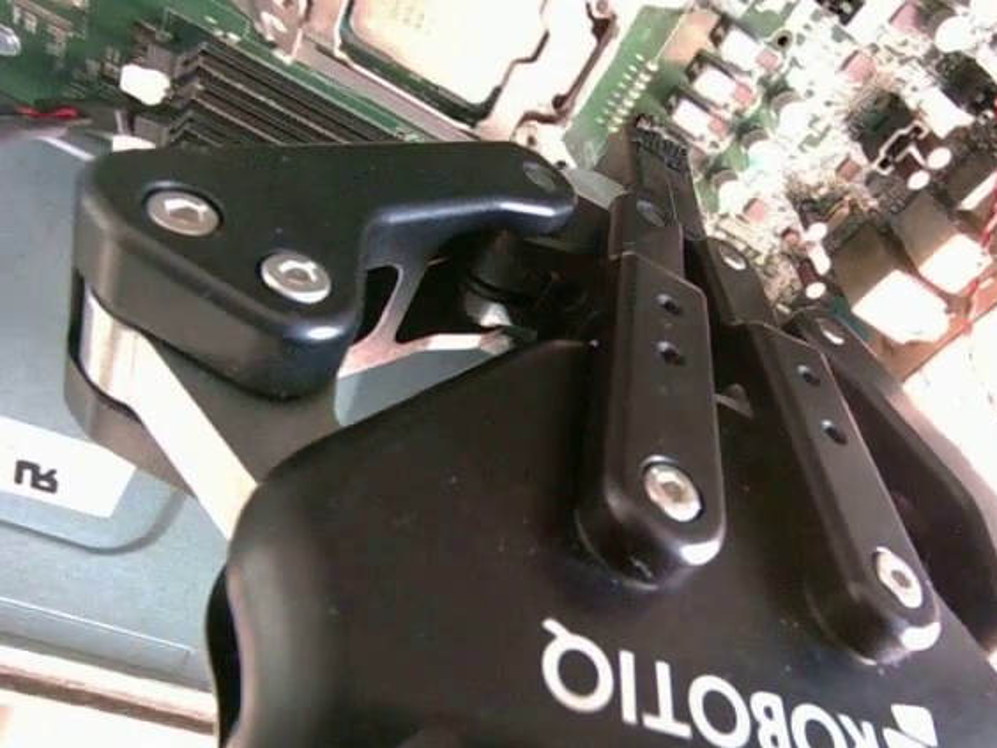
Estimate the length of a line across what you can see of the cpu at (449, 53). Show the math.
True size ≈ 4.0 cm
Opposite edges: (377, 53), (532, 53)
Apparent size = 532 − 377 = 155 px
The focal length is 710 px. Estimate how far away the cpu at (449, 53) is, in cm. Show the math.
Distance from the camera = focal length × true size ÷ apparent size = 710 × 4.0 ÷ 155 = 18.3 cm
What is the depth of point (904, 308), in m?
0.203
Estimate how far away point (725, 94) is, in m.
0.185
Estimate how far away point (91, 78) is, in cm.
19.1
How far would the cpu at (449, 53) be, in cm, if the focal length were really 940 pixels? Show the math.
Distance from the camera = focal length × true size ÷ apparent size = 940 × 4.0 ÷ 155 = 24.3 cm
